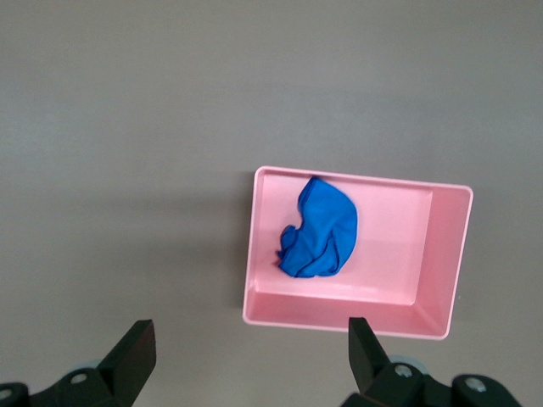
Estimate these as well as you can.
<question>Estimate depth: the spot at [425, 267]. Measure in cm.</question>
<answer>Approx. 58.0 cm</answer>
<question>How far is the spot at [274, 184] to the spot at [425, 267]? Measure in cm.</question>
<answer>Approx. 30.6 cm</answer>
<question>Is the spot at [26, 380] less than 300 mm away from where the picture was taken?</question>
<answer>Nope</answer>
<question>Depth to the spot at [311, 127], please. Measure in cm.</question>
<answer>Approx. 56.3 cm</answer>
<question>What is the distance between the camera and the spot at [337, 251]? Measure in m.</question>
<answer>Approx. 0.556 m</answer>
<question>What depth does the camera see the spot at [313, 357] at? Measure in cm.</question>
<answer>Approx. 61.9 cm</answer>
